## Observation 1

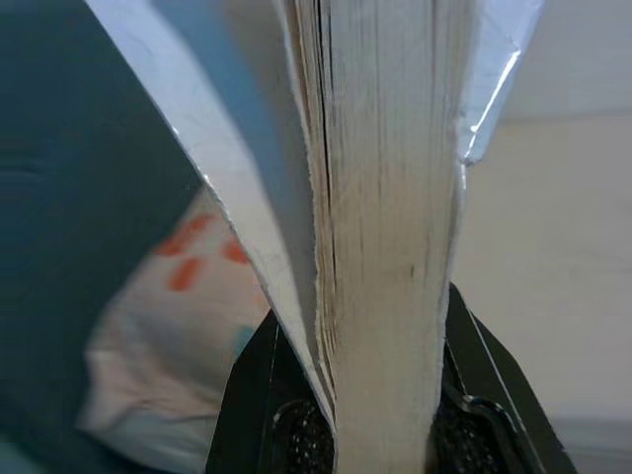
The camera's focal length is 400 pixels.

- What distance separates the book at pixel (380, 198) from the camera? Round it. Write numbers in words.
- six centimetres
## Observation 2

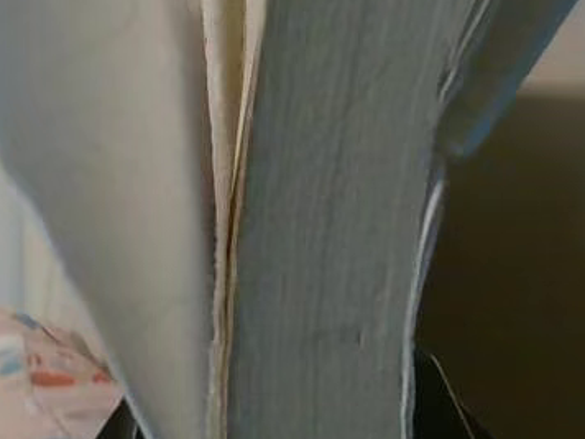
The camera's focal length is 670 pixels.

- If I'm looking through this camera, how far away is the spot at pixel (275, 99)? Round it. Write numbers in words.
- six centimetres
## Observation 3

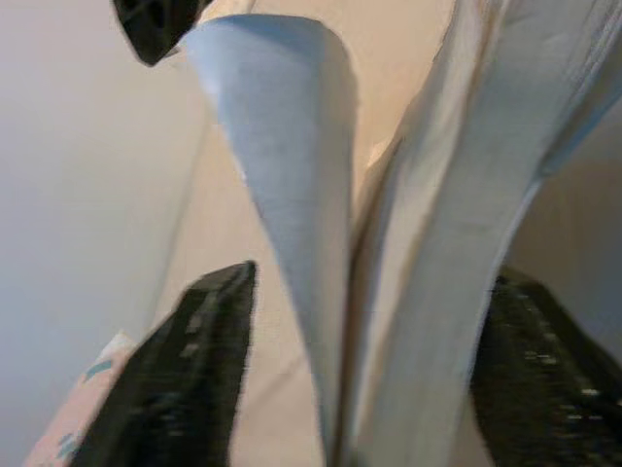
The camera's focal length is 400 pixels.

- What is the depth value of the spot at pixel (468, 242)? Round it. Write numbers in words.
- seven centimetres
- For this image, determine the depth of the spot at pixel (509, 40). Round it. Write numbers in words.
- seven centimetres
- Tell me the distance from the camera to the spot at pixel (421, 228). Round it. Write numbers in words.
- seven centimetres
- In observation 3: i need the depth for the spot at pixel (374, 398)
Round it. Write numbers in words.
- seven centimetres
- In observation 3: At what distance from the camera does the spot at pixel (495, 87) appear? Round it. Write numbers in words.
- seven centimetres
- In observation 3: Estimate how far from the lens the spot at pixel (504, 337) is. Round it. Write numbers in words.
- seven centimetres
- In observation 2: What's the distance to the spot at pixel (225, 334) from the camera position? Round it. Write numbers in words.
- six centimetres
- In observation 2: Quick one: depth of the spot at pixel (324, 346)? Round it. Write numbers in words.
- six centimetres
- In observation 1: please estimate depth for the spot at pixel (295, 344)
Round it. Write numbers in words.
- six centimetres
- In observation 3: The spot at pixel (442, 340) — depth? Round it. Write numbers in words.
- seven centimetres
